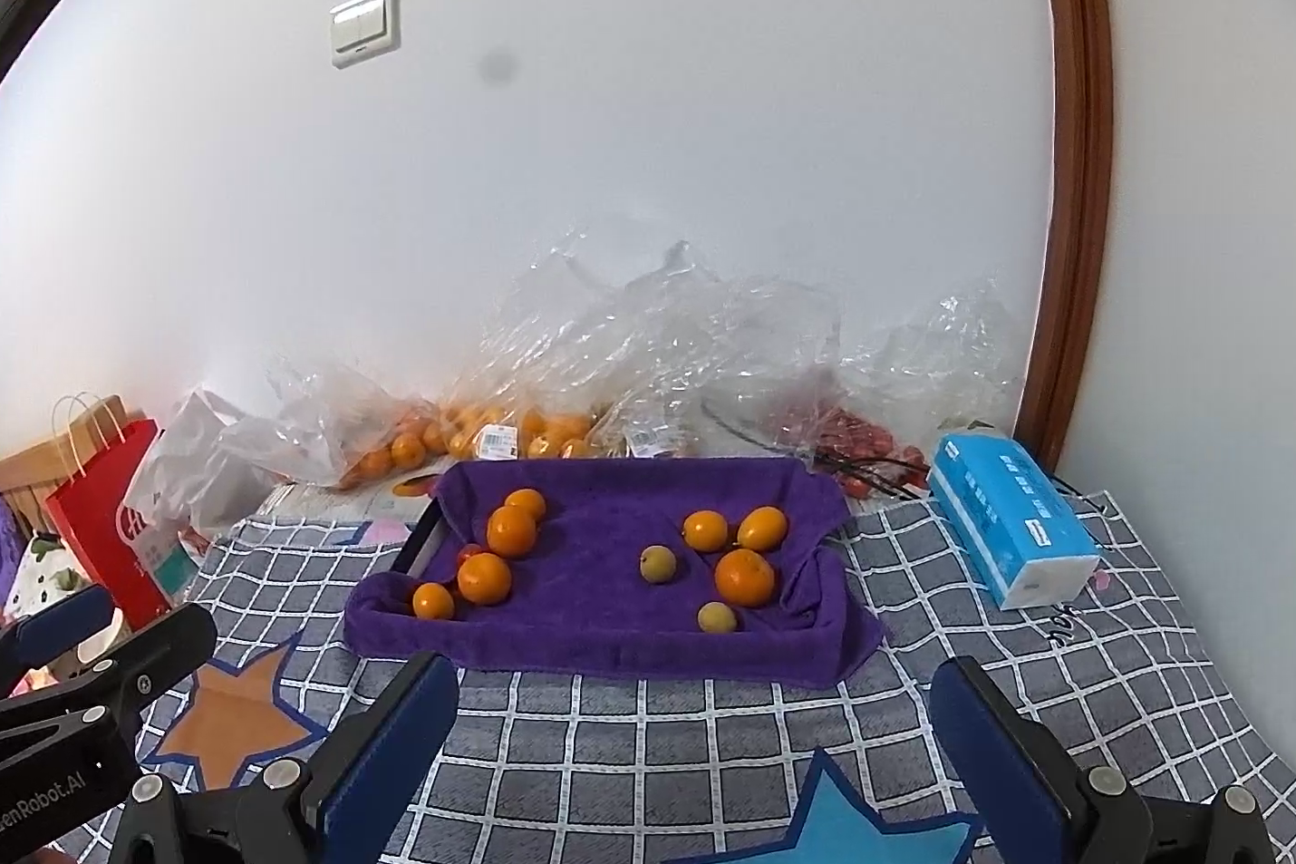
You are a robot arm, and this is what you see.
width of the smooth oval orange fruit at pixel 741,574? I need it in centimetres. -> The physical width of the smooth oval orange fruit at pixel 741,574 comes out to 4.1 cm.
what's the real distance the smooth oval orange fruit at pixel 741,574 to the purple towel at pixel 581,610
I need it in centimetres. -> Taking depth into account, the smooth oval orange fruit at pixel 741,574 and the purple towel at pixel 581,610 are 11.8 cm apart.
